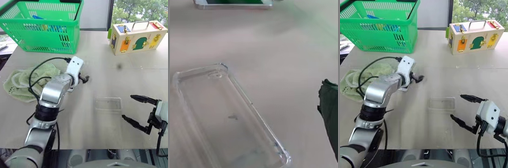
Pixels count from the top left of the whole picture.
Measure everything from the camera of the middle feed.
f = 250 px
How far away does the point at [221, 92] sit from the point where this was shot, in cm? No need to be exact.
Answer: 24 centimetres
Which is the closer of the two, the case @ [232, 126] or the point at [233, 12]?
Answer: The case @ [232, 126]
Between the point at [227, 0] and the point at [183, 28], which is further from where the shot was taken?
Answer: The point at [227, 0]
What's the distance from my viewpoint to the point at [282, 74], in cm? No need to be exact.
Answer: 27 centimetres
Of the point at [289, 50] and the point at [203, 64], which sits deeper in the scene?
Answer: The point at [289, 50]
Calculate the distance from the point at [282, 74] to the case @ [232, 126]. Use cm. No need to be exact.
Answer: 9 centimetres
